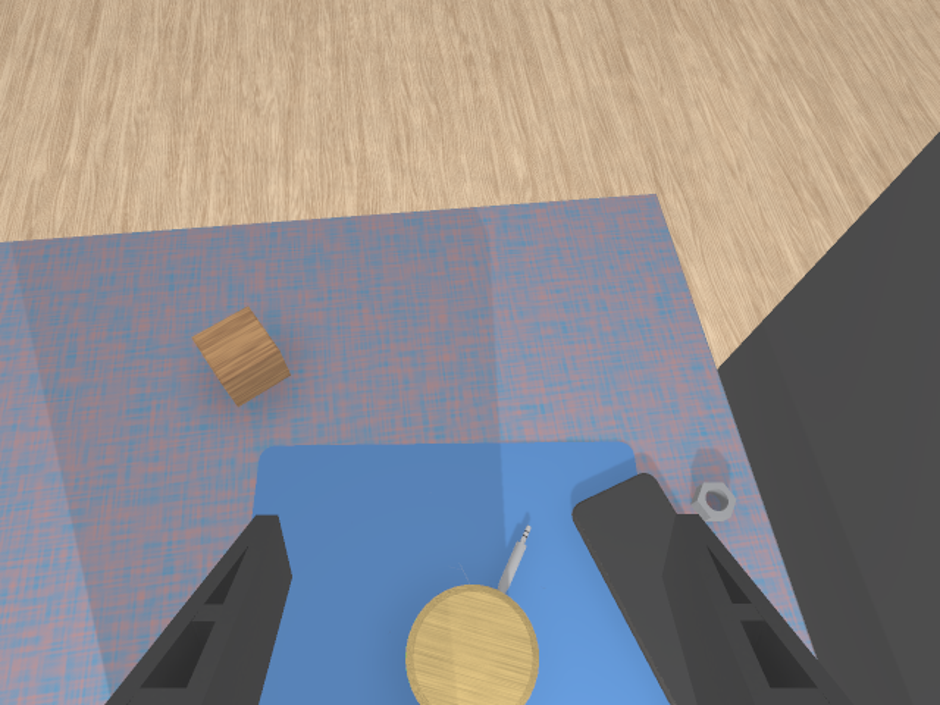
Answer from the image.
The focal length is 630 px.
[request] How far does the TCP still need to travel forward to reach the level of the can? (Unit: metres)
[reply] 0.106
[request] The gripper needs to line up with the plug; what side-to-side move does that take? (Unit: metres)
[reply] 0.028 to the right
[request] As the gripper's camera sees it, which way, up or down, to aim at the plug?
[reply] down
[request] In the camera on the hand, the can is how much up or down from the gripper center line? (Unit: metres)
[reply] 0.193 down
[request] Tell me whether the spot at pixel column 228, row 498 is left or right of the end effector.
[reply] left
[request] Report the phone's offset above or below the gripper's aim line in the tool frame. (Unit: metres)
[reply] 0.268 down
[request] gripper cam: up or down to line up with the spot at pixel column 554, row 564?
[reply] down
